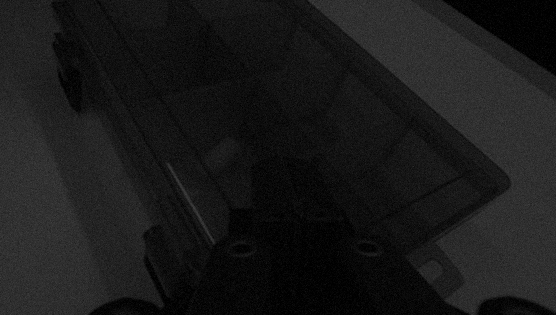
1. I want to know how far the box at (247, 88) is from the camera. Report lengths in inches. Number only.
6.8
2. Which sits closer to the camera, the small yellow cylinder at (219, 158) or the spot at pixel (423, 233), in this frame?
spot at pixel (423, 233)
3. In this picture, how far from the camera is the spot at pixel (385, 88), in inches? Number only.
7.7
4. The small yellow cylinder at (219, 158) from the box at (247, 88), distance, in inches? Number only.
1.4
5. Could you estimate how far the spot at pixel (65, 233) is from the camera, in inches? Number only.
5.7
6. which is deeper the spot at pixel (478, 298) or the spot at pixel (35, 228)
spot at pixel (478, 298)
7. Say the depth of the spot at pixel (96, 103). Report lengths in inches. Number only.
6.8
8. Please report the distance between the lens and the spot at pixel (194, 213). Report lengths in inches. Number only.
3.8
